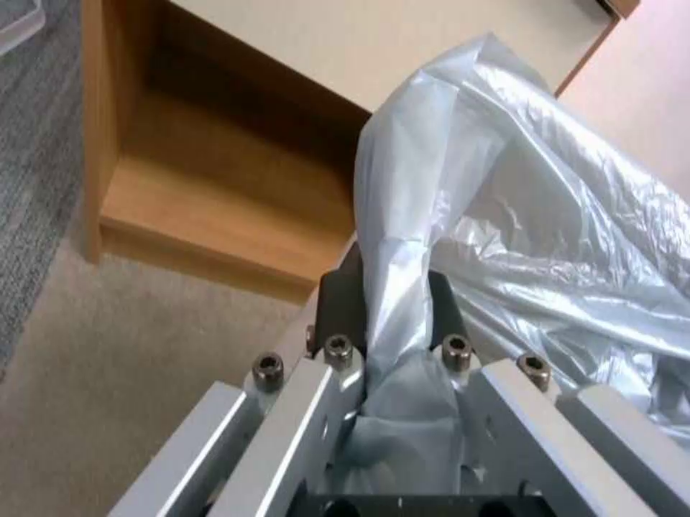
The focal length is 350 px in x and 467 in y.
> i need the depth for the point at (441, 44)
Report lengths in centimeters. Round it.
29
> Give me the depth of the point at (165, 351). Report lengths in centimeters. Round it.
41
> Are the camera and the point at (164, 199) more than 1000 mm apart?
Nope.
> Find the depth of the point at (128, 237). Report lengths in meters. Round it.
0.41
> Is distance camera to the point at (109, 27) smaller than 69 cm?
Yep.
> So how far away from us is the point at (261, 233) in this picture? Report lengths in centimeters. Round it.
48
